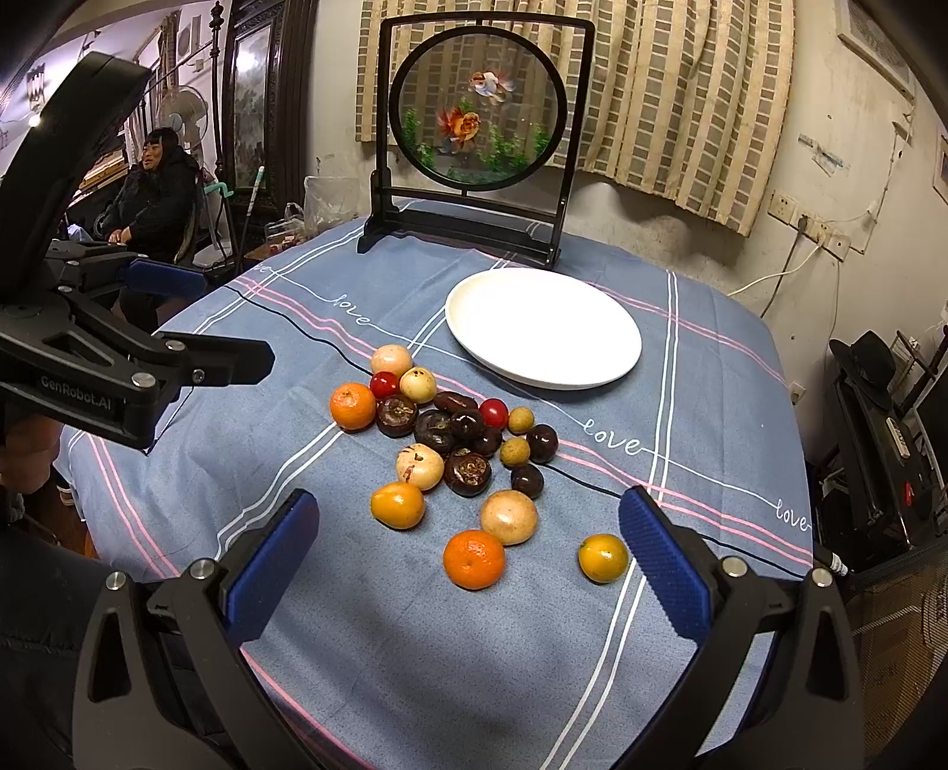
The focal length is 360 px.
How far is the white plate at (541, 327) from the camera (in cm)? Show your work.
Actual size ≈ 25.4 cm
Opposite edges: (445, 306), (640, 351)
Apparent size = √((640 − 445)² + (351 − 306)²) = 200 px
Depth = focal length × actual size ÷ apparent size = 360 × 25.4 ÷ 200 = 45.7 cm
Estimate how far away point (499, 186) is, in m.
0.536
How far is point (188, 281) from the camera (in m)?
0.162
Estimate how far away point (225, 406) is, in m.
0.341
